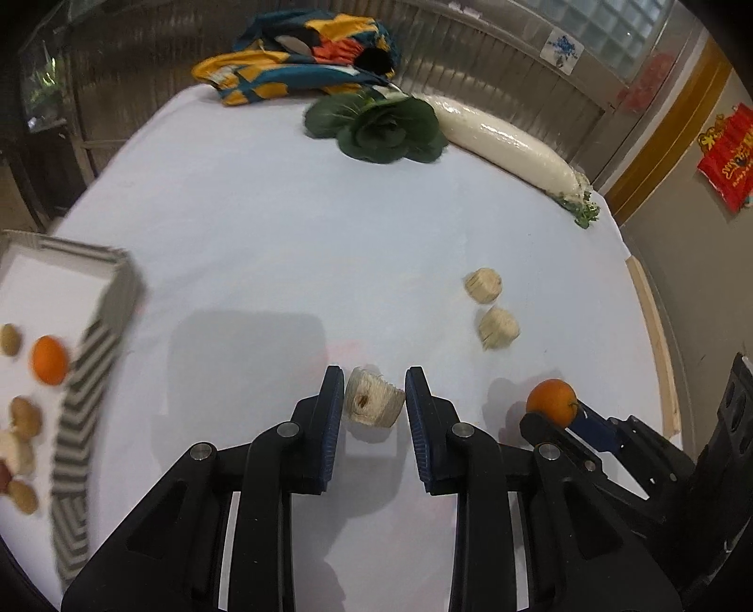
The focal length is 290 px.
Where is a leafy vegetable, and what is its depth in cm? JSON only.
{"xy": [381, 127], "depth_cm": 28.6}
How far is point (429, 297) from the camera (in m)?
0.207
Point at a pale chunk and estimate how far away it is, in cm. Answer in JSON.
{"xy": [374, 403], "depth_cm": 12.1}
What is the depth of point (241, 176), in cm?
22.5
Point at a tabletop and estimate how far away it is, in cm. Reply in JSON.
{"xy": [245, 226], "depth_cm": 19.8}
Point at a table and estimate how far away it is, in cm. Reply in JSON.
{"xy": [264, 245], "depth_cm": 19.4}
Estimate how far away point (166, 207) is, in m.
0.189
